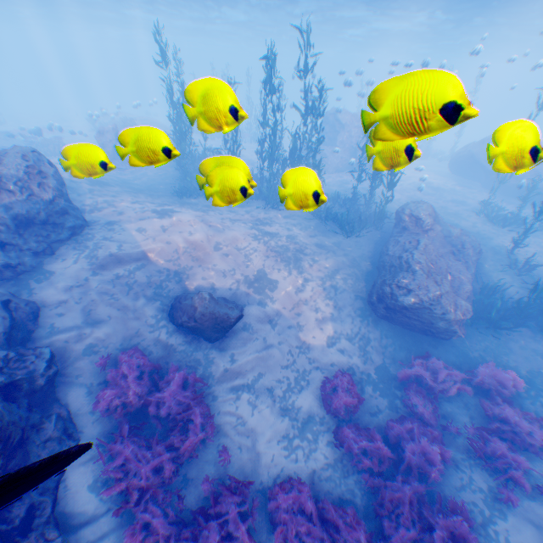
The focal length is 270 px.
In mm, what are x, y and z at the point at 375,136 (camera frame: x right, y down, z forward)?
(858, -1117, 2240)

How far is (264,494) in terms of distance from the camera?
6.46 m

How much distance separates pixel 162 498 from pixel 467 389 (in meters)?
8.98

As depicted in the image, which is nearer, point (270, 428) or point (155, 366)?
point (270, 428)

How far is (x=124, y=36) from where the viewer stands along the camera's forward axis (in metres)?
55.7

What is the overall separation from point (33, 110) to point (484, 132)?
9324 cm

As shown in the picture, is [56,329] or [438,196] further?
[438,196]

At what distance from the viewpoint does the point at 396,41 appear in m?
40.8

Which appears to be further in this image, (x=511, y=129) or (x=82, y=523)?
(x=82, y=523)

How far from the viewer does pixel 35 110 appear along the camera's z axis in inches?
1859

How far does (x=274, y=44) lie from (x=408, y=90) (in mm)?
65975

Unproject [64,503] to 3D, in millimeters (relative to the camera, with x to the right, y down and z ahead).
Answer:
(-4384, 4904, 5738)

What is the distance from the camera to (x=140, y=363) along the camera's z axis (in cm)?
784

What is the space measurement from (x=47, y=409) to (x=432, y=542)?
9.21 metres

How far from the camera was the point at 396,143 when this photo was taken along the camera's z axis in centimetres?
302

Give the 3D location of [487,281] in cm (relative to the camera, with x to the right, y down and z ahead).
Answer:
(930, 42, 1169)

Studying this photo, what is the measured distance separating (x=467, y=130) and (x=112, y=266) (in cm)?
8655

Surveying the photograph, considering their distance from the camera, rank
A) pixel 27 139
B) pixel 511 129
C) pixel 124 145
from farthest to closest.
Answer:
pixel 27 139
pixel 511 129
pixel 124 145

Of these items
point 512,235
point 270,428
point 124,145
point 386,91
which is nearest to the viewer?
point 386,91

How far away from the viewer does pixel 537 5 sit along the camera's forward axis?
22.3 m

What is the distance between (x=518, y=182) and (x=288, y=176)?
17.8m

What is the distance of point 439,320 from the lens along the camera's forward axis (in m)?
9.63

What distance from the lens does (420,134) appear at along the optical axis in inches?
79.5
